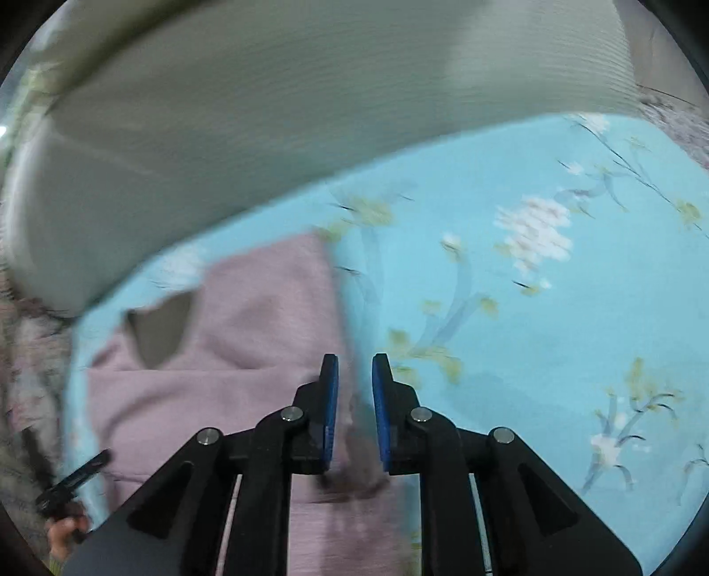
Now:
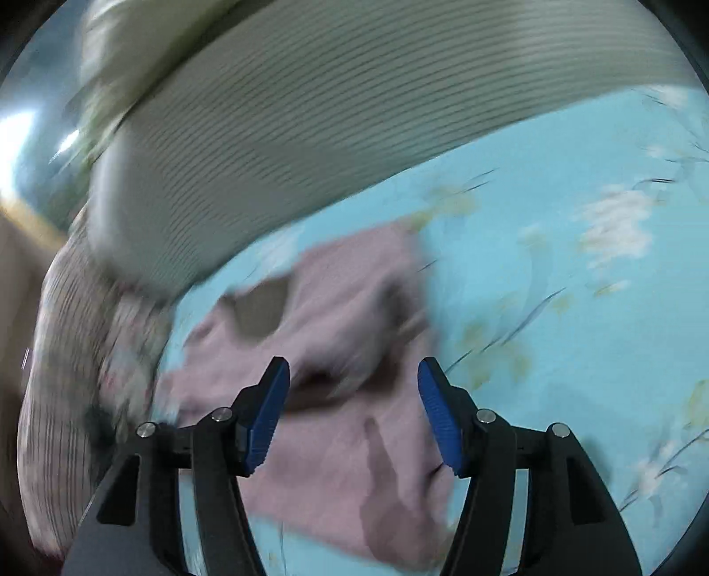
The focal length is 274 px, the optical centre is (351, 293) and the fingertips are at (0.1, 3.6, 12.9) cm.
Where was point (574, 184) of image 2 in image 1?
[493, 197]
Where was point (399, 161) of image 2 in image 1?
[313, 175]
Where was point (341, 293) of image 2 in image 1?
[252, 305]
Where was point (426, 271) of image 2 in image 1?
[343, 279]
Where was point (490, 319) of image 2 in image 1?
[416, 320]
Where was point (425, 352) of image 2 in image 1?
[351, 358]
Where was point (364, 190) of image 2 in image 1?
[272, 202]
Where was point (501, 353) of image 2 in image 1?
[431, 352]
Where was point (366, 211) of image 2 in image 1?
[275, 222]
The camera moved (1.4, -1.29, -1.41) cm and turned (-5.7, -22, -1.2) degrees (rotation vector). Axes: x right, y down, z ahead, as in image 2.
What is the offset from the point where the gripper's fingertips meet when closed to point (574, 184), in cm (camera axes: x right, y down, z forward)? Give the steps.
Same point in image 1: (493, 197)
Lens distortion: too large to triangulate
Depth by eye ≈ 14.4 cm
Right of the camera ≈ 17.0 cm
Down from the camera ≈ -8.4 cm
From the fingertips = (right, down, depth) − fingertips = (17.0, -8.4, 14.4) − (0.1, 3.6, 12.9) = (16.9, -12.0, 1.5) cm
Would the fingertips close on that exact spot? no
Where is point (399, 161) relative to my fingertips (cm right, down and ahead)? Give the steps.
Same point in image 1: (313, 175)
Lens distortion: too large to triangulate
Depth by eye ≈ 26.7 cm
Right of the camera ≈ 5.2 cm
Down from the camera ≈ -14.3 cm
From the fingertips = (right, down, depth) − fingertips = (5.2, -14.3, 26.7) − (0.1, 3.6, 12.9) = (5.1, -17.9, 13.8) cm
Would the fingertips close on that exact spot? no
